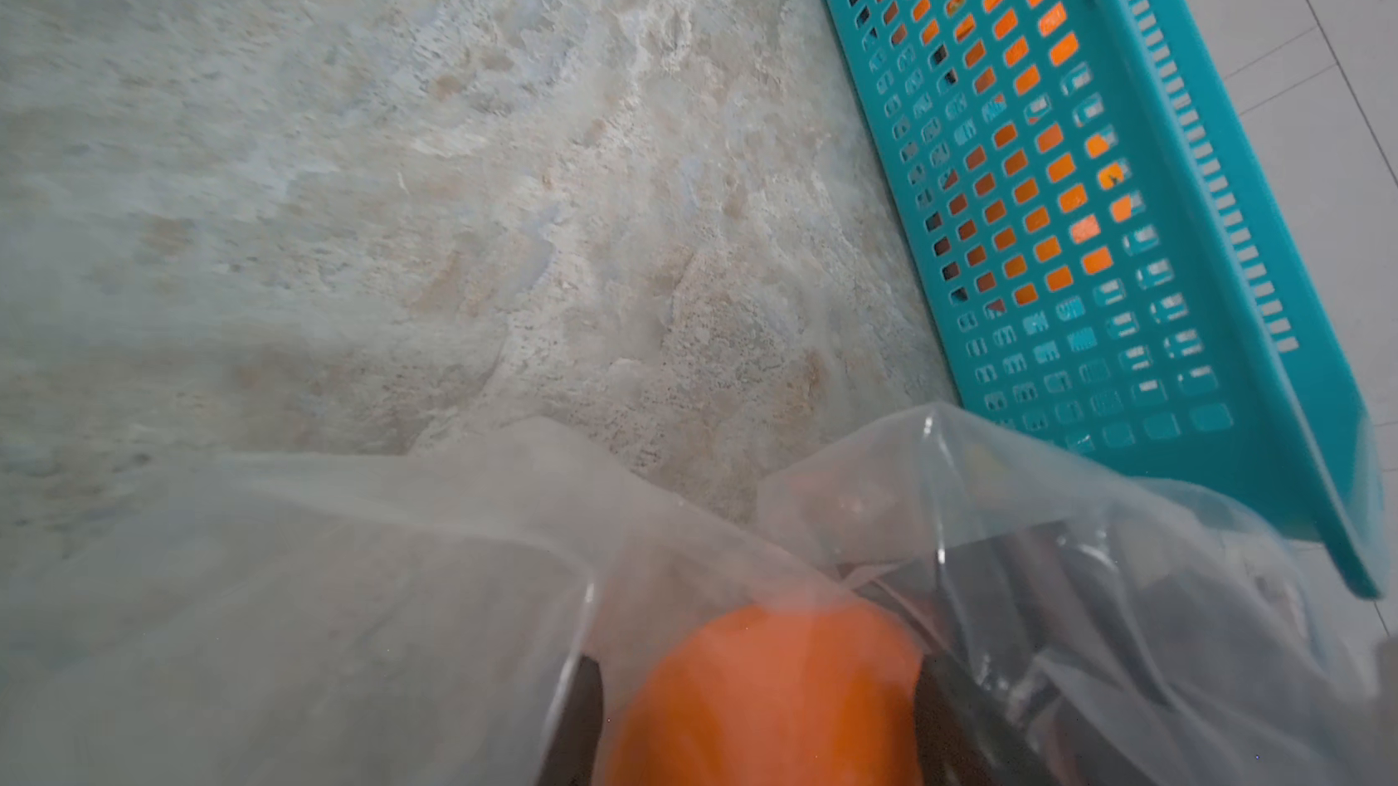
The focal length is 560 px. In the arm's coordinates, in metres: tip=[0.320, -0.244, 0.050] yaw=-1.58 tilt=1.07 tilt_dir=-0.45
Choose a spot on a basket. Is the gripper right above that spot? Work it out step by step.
Basket: at (1136, 329)
Going straight down, the gripper lands at: (755, 671)
Error right in the picture ≈ 0.121 m
Error up in the picture ≈ 0.086 m
Picture right, in the arm's axes = (cos(yaw), sin(yaw)) = (cos(-1.58), sin(-1.58)) = (-0.009, -1.000)
Picture up, in the arm's axes = (-sin(yaw), cos(yaw)) = (1.000, -0.009)
Move = error right × picture right + error up × picture up = 0.121 × (-0.009, -1.000) + 0.086 × (1.000, -0.009) = (0.085, -0.122) m
Goal = tip + move = (0.320, -0.244) + (0.085, -0.122) = (0.405, -0.366) m
Length of the move = √(0.085² + (-0.122)²) = 0.149 m
Lined up (within 0.02 m)? 0.149 ≥ 0.02, so no
